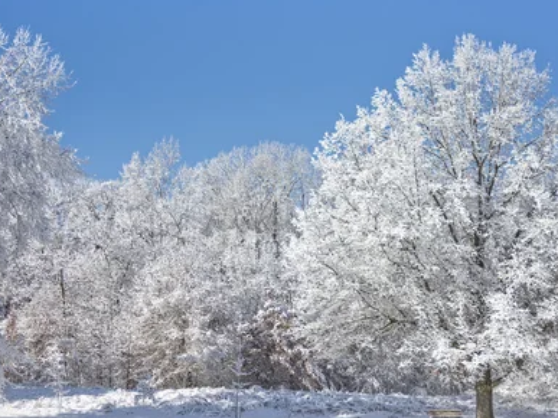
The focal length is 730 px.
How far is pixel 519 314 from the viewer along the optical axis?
56.9 feet

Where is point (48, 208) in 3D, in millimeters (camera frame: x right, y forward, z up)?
(-7329, 23562, 22)

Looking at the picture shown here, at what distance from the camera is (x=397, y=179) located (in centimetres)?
1903

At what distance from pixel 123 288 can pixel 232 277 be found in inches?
234

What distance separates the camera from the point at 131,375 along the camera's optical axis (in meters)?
37.9

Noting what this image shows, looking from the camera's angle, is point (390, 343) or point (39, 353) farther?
point (39, 353)

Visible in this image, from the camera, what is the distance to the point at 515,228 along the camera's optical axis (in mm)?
18687

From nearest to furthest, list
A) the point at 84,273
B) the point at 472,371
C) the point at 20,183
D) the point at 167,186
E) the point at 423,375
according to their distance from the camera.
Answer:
1. the point at 472,371
2. the point at 20,183
3. the point at 423,375
4. the point at 84,273
5. the point at 167,186

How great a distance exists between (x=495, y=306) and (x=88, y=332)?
2720 centimetres

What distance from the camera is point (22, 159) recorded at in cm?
2223

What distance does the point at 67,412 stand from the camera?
24380 millimetres

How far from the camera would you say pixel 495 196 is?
802 inches

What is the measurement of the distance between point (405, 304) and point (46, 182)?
1179 cm

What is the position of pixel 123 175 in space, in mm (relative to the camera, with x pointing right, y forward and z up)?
(-11480, 54414, 2503)

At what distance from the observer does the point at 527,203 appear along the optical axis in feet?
64.6

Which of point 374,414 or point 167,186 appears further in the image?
point 167,186

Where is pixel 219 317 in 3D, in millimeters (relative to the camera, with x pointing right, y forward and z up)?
(-2882, 35743, -5331)

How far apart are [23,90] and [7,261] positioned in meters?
5.33

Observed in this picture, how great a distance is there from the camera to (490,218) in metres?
19.8

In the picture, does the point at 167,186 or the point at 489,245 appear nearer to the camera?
the point at 489,245

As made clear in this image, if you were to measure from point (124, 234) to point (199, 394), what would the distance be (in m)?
20.1

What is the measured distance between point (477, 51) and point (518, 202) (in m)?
5.10

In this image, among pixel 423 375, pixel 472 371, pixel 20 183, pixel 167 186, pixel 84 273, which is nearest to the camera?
pixel 472 371
